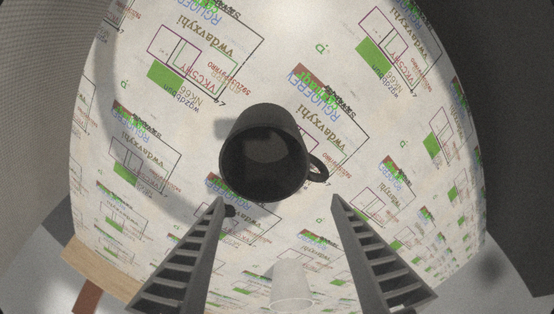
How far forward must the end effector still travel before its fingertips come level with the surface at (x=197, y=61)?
Approx. 13.1 centimeters.

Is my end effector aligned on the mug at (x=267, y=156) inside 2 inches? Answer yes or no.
Yes.

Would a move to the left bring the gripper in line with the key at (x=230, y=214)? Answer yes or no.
Yes.

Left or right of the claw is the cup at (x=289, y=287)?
Right.

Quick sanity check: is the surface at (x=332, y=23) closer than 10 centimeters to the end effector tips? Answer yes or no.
No.

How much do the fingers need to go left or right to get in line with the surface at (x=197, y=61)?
9.2 centimeters left.

